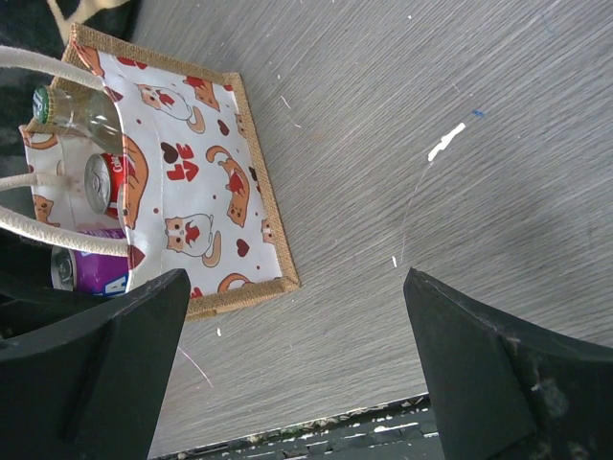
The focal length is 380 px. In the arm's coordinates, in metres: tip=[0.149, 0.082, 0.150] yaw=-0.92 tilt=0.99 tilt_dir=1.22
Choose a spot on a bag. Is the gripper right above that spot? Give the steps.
Bag: at (201, 213)
Where the gripper would land: (431, 245)
Error right in the image: about -0.142 m
Error up in the image: about 0.021 m
Image right, in the arm's axes = (cos(yaw), sin(yaw)) = (cos(-0.92), sin(-0.92)) = (0.606, -0.796)
Image up, in the arm's axes = (-sin(yaw), cos(yaw)) = (0.796, 0.606)
Move = error right * image right + error up * image up = -0.142 * (0.606, -0.796) + 0.021 * (0.796, 0.606) = (-0.069, 0.126) m
New position = tip + move = (0.149, 0.082) + (-0.069, 0.126) = (0.080, 0.208) m
Length of the move = sqrt((-0.069)^2 + 0.126^2) = 0.144 m
Lined up (within 0.02 m)? 0.144 >= 0.02, so no
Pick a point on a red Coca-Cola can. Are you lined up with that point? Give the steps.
Red Coca-Cola can: at (105, 167)
Where the gripper would land: (431, 245)
Error right in the image: about -0.240 m
Error up in the image: about 0.060 m
Image right, in the arm's axes = (cos(yaw), sin(yaw)) = (cos(-0.92), sin(-0.92)) = (0.606, -0.796)
Image up, in the arm's axes = (-sin(yaw), cos(yaw)) = (0.796, 0.606)
Move = error right * image right + error up * image up = -0.240 * (0.606, -0.796) + 0.060 * (0.796, 0.606) = (-0.098, 0.227) m
New position = tip + move = (0.149, 0.082) + (-0.098, 0.227) = (0.051, 0.309) m
Length of the move = sqrt((-0.098)^2 + 0.227^2) = 0.247 m
Lined up (within 0.02 m)? 0.247 >= 0.02, so no
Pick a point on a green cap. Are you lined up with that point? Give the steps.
Green cap: at (41, 95)
Where the gripper would land: (431, 245)
Error right in the image: about -0.214 m
Error up in the image: about 0.104 m
Image right, in the arm's axes = (cos(yaw), sin(yaw)) = (cos(-0.92), sin(-0.92)) = (0.606, -0.796)
Image up, in the arm's axes = (-sin(yaw), cos(yaw)) = (0.796, 0.606)
Move = error right * image right + error up * image up = -0.214 * (0.606, -0.796) + 0.104 * (0.796, 0.606) = (-0.047, 0.233) m
New position = tip + move = (0.149, 0.082) + (-0.047, 0.233) = (0.102, 0.315) m
Length of the move = sqrt((-0.047)^2 + 0.233^2) = 0.238 m
Lined up (within 0.02 m)? 0.238 >= 0.02, so no
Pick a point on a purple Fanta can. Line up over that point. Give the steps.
Purple Fanta can: at (86, 272)
Where the gripper would land: (431, 245)
Error right in the image: about -0.213 m
Error up in the image: about -0.024 m
Image right, in the arm's axes = (cos(yaw), sin(yaw)) = (cos(-0.92), sin(-0.92)) = (0.606, -0.796)
Image up, in the arm's axes = (-sin(yaw), cos(yaw)) = (0.796, 0.606)
Move = error right * image right + error up * image up = -0.213 * (0.606, -0.796) + (-0.024) * (0.796, 0.606) = (-0.148, 0.155) m
New position = tip + move = (0.149, 0.082) + (-0.148, 0.155) = (0.001, 0.237) m
Length of the move = sqrt((-0.148)^2 + 0.155^2) = 0.214 m
Lined up before moving (within 0.02 m)? 0.214 >= 0.02, so no
